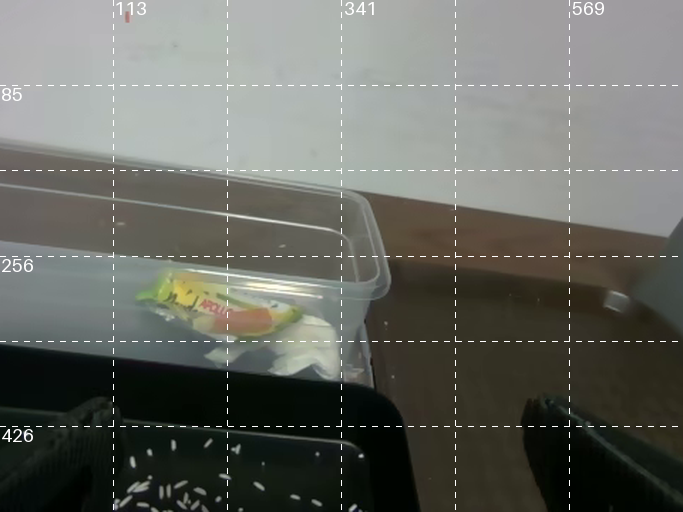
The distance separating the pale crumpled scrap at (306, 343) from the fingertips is 190 mm.
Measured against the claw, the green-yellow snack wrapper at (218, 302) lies left.
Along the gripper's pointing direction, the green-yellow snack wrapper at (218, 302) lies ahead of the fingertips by 148 mm.
